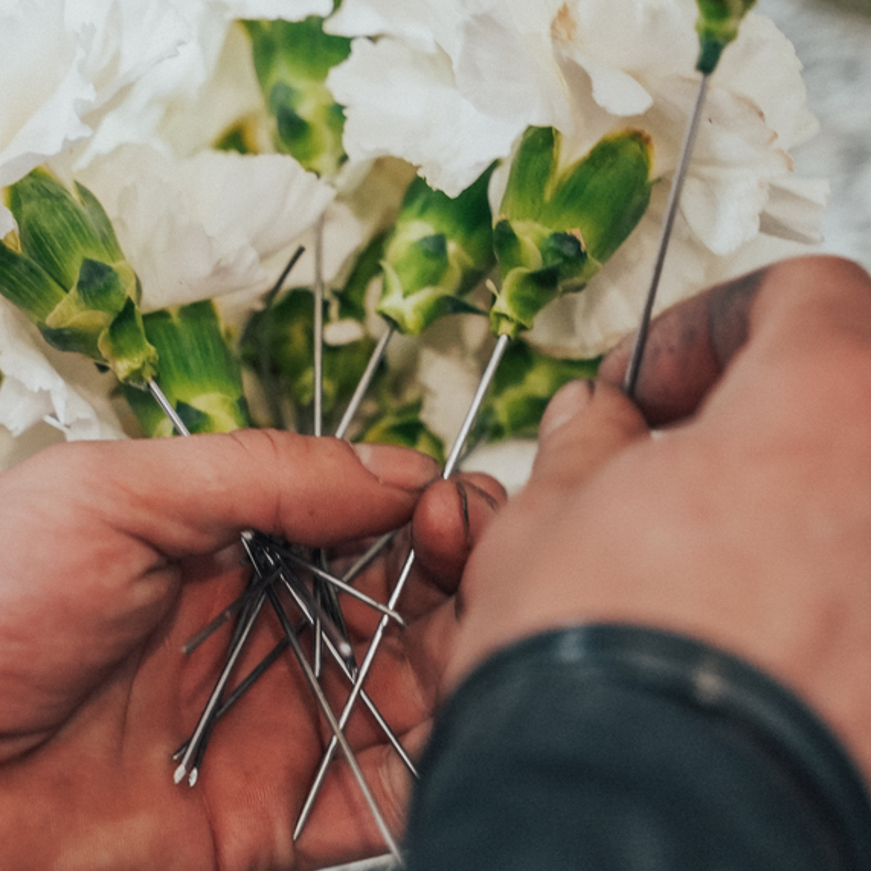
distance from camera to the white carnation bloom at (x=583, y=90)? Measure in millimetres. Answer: 299 millimetres.
